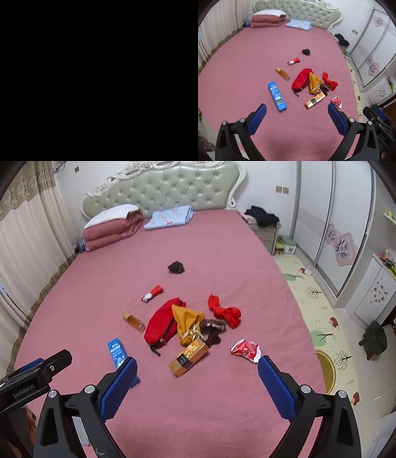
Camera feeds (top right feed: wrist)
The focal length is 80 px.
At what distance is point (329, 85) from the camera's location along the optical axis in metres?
0.521

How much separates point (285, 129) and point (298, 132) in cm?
7.3

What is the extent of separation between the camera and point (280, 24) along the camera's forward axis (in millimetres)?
1138

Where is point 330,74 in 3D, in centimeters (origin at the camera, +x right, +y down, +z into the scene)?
(28.9, -7.1, 61.6)

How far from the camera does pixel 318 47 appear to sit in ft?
2.740

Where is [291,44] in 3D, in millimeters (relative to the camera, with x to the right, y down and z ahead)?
(-55, -429, 775)

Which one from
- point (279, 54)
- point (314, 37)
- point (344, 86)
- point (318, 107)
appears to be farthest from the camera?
point (314, 37)

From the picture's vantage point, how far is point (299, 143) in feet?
1.011

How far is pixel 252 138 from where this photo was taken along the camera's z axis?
27.4cm

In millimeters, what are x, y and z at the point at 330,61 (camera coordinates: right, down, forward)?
(344, -225, 723)

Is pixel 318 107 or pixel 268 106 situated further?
pixel 318 107

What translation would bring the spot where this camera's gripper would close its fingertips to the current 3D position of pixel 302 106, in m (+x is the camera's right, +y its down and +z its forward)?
(0.031, 0.103, 0.301)

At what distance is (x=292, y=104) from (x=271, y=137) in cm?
22.6

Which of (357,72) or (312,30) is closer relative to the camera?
(312,30)

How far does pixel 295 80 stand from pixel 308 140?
360 millimetres

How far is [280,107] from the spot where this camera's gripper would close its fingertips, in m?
0.261

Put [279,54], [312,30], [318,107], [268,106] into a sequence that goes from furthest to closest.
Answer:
[312,30] → [279,54] → [318,107] → [268,106]

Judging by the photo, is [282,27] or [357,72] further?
[357,72]

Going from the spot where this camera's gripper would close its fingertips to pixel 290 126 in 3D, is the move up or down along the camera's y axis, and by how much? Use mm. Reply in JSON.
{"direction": "down", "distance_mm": 195}

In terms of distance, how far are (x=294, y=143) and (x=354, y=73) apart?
6.640ft

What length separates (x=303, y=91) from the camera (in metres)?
0.488

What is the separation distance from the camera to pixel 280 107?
362 mm

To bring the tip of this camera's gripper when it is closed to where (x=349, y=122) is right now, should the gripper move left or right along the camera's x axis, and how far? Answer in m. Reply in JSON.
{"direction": "right", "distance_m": 0.060}

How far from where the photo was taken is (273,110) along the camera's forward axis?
1.285 ft

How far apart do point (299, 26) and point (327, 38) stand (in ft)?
1.852

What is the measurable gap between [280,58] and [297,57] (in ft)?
0.486

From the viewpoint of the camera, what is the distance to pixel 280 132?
0.329 metres
